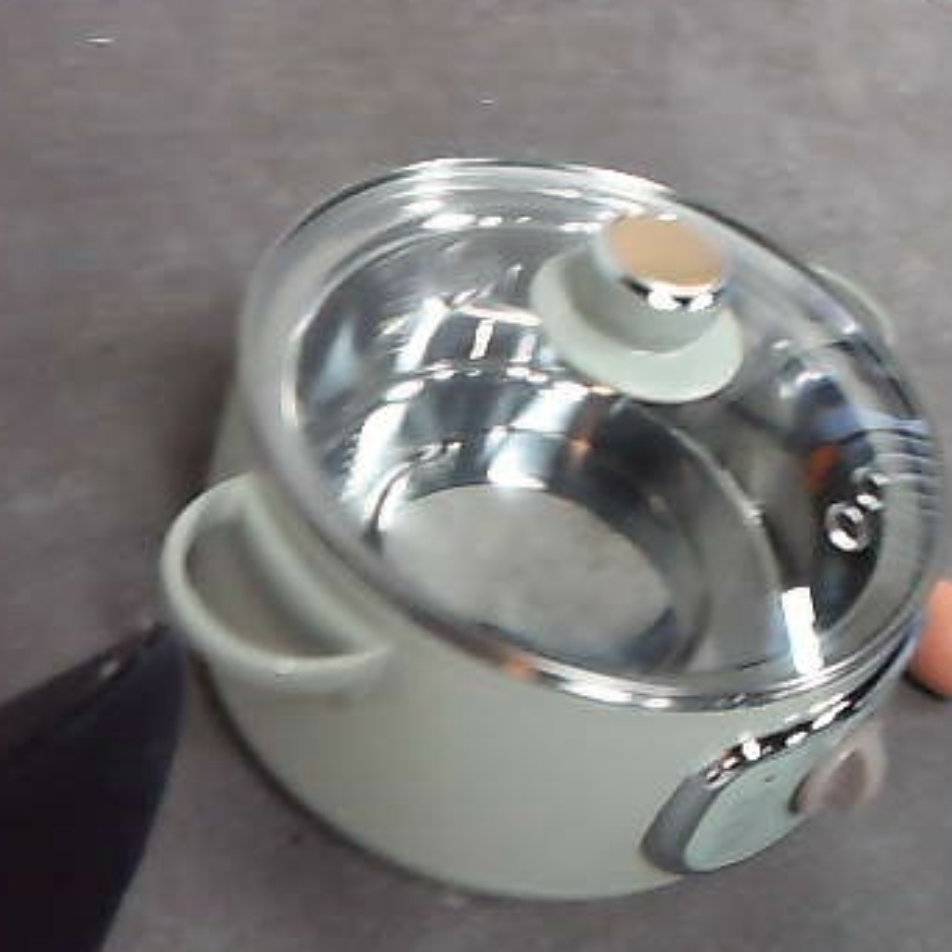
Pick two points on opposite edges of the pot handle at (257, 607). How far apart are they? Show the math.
True size ≈ 6.4 cm
Endpoints: (182, 512), (323, 691)
Size in the image = sqrt((323 - 182)^2 + (691 - 512)^2) = 228 px
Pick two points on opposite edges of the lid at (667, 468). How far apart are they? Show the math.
True size ≈ 23.3 cm
Endpoints: (263, 266), (920, 595)
Size in the image = sqrt((920 - 263)^2 + (595 - 266)^2) = 735 px
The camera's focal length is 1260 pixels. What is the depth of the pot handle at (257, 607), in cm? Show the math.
Distance = focal length * true size / size in the image = 1260 * 6.4 / 228 = 35.4 cm
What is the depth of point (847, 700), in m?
0.373
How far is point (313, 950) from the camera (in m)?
0.398
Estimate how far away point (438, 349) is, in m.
0.490
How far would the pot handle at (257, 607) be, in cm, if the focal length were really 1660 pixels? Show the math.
Distance = focal length * true size / size in the image = 1660 * 6.4 / 228 = 46.6 cm
